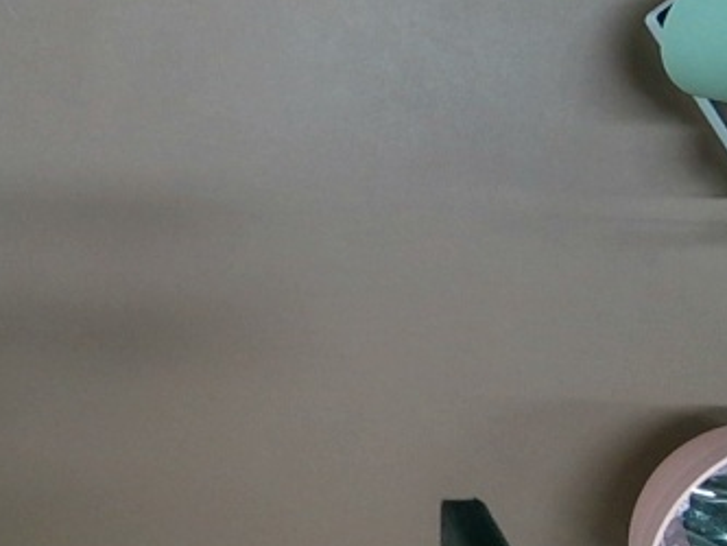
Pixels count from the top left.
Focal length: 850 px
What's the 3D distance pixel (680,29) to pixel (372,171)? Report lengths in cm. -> around 20.7 cm
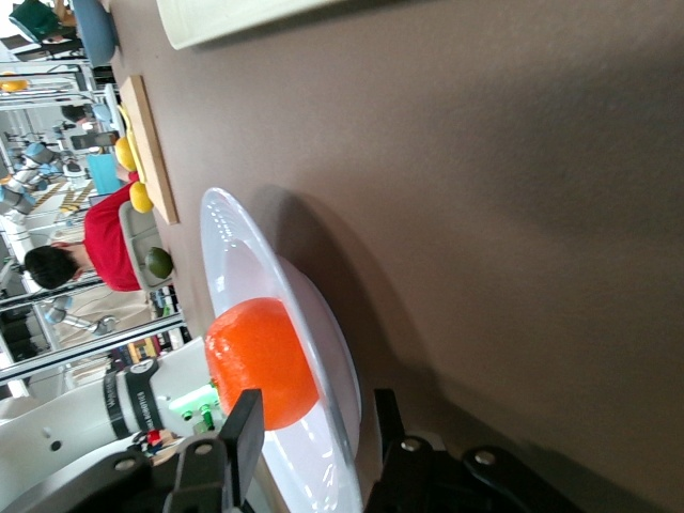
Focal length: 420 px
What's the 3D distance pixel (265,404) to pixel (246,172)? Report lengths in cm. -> around 15.9 cm
